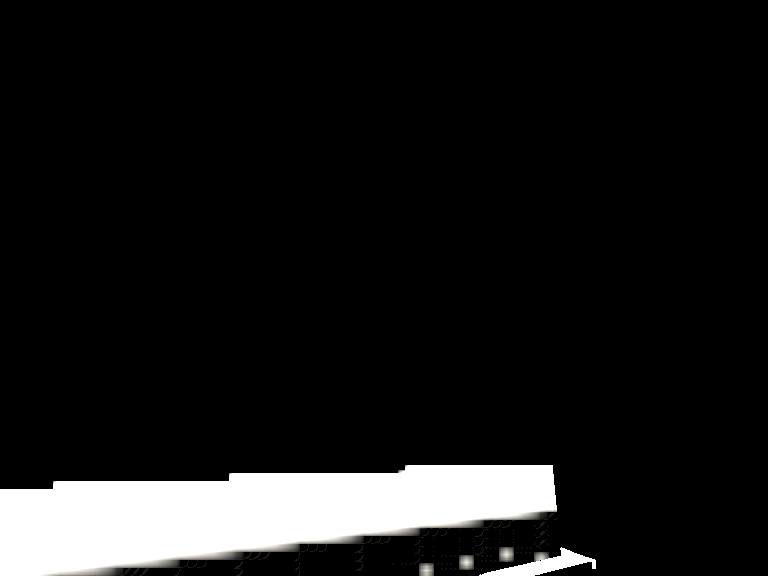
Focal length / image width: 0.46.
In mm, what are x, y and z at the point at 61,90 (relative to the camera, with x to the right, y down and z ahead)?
(-1020, -625, 1160)

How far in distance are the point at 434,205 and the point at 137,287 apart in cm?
132.3

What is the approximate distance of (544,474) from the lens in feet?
5.791

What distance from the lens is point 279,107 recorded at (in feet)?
5.090

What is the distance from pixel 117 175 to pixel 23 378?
64.2 cm

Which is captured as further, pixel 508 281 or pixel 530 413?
pixel 508 281

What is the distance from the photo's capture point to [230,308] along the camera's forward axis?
1244 millimetres

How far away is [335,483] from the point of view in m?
1.268

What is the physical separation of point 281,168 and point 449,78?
1.341 m

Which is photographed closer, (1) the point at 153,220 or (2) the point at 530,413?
(1) the point at 153,220

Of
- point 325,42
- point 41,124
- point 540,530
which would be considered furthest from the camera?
point 325,42

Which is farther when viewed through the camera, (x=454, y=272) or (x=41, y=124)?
(x=454, y=272)

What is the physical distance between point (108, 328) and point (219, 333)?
0.296 metres

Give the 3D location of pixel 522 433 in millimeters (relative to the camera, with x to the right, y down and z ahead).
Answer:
(666, 699, 1763)

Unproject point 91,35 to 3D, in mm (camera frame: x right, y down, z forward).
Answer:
(-996, -859, 1248)

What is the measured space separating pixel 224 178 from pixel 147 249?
375 mm

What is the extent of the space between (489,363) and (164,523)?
4.529 feet

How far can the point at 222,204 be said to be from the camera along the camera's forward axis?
52.08 inches

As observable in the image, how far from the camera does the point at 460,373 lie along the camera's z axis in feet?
5.473

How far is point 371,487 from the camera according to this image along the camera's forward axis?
1327 mm

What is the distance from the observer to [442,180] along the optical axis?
194.4cm

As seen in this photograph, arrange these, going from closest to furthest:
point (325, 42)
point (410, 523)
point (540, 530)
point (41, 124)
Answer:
point (41, 124) < point (410, 523) < point (540, 530) < point (325, 42)

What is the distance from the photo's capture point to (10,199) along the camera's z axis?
40.44 inches
